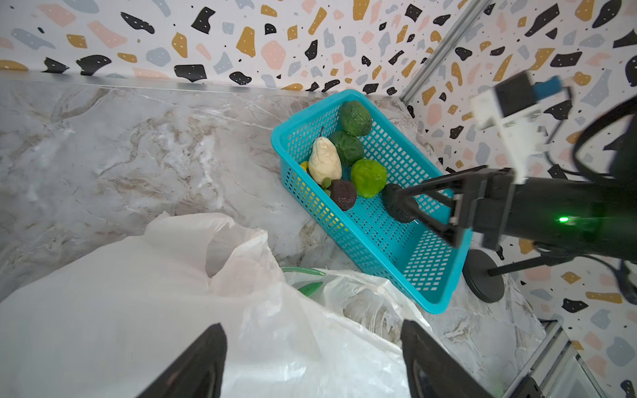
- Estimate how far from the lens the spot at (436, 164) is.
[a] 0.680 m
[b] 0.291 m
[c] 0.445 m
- a
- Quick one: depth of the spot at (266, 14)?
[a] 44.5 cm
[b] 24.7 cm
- a
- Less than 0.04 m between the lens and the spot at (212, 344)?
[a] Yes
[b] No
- b
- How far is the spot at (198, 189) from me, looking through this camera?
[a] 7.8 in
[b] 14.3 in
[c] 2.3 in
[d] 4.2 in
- b
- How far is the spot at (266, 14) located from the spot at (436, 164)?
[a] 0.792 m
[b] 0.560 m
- b
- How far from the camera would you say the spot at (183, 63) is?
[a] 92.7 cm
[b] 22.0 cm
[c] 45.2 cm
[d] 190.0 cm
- c
